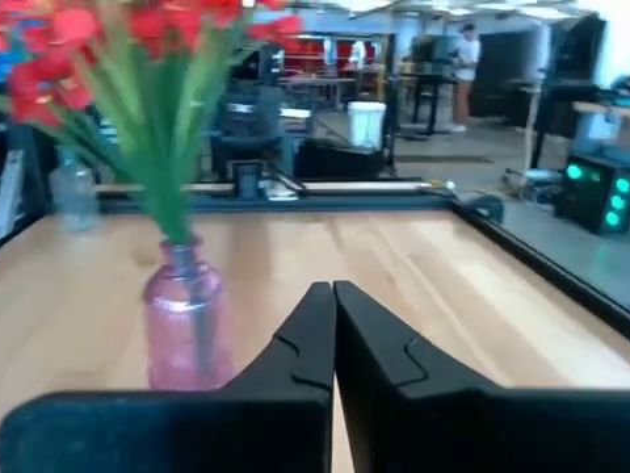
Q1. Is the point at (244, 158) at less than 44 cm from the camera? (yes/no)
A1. no

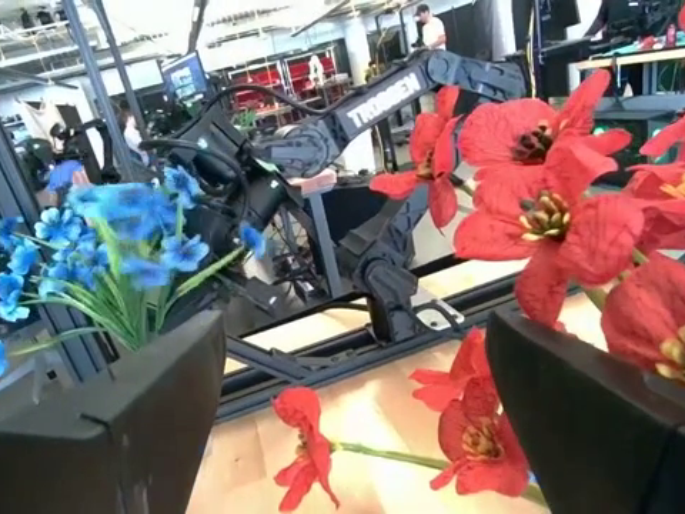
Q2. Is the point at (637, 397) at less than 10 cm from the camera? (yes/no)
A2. yes

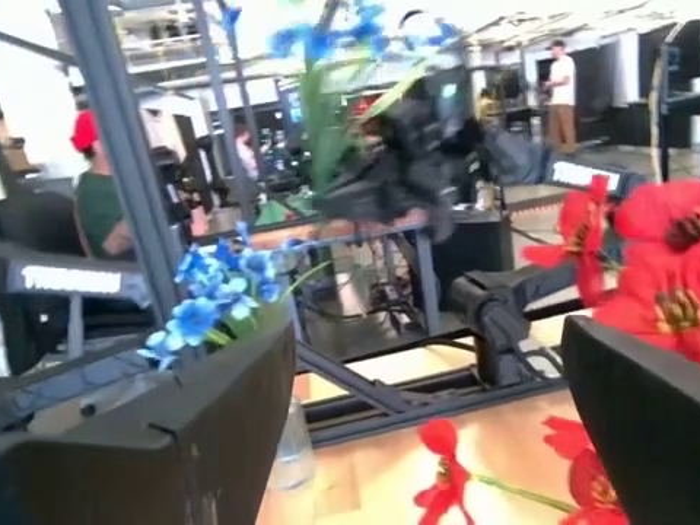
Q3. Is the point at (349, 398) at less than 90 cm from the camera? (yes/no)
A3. yes

